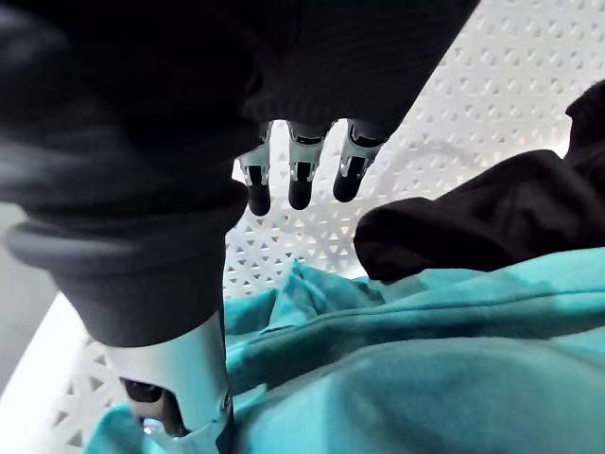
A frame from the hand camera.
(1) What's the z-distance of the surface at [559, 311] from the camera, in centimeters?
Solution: approx. 10.9 centimeters
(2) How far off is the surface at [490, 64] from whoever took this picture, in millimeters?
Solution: approx. 207 millimeters
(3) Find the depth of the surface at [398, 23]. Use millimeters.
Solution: approx. 53 millimeters
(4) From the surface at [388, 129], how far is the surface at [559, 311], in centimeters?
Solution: approx. 9.8 centimeters
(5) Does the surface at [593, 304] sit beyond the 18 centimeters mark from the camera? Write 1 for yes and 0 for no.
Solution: 0
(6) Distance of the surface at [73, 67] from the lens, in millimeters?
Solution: approx. 35 millimeters
